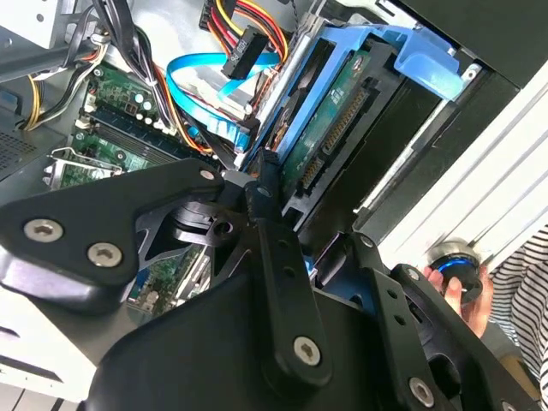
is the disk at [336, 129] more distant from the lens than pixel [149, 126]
No.
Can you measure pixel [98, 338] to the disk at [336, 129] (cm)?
10 centimetres.
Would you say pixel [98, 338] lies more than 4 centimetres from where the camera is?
Yes.
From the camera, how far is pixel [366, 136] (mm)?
118 millimetres.
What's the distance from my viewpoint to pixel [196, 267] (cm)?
35 centimetres.
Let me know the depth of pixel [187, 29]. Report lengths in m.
0.31 metres.
